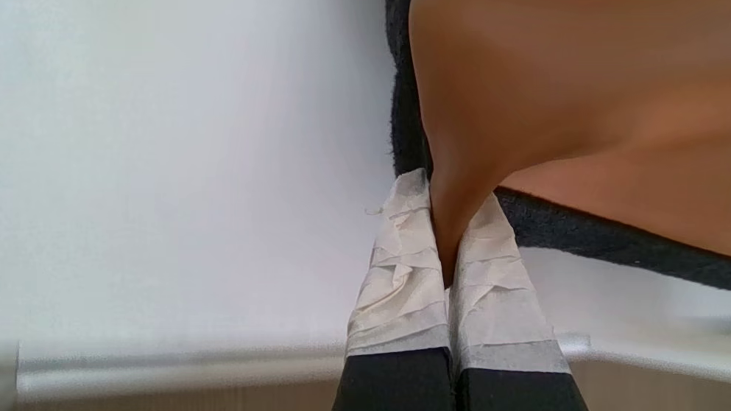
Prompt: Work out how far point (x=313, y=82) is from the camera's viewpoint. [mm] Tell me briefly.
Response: Relative to the camera, point (x=313, y=82) sits at a depth of 264 millimeters.

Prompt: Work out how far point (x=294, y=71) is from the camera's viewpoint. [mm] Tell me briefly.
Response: Relative to the camera, point (x=294, y=71) sits at a depth of 261 millimeters.

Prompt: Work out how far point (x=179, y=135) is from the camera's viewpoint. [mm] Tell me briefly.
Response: Relative to the camera, point (x=179, y=135) sits at a depth of 257 millimeters.

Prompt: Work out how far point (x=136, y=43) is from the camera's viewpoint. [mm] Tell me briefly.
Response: Relative to the camera, point (x=136, y=43) sits at a depth of 244 millimeters.

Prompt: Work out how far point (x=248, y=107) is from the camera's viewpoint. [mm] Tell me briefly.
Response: Relative to the camera, point (x=248, y=107) sits at a depth of 260 millimeters.

